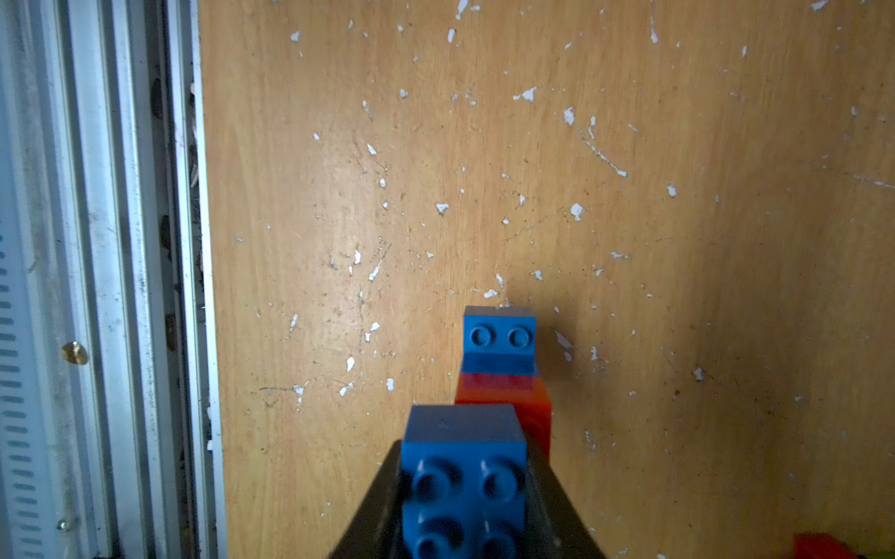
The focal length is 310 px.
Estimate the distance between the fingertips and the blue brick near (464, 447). roughly 2 cm
